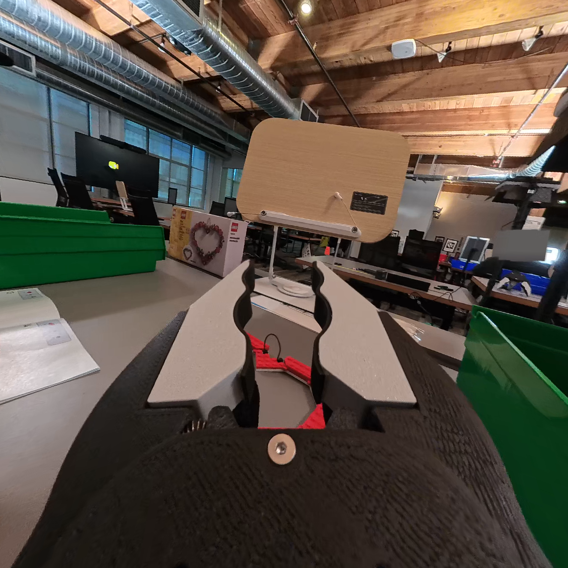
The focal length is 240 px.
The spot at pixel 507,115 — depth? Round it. 13 ft.
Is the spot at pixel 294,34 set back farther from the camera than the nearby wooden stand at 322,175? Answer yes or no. Yes.
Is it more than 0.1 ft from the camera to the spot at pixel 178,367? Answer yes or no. Yes.
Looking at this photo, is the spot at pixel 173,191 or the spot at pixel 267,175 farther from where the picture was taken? The spot at pixel 173,191.
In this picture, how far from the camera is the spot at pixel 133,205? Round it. 8 ft.
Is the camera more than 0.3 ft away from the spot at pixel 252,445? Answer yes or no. No.
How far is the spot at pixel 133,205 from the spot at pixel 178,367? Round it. 9 ft.
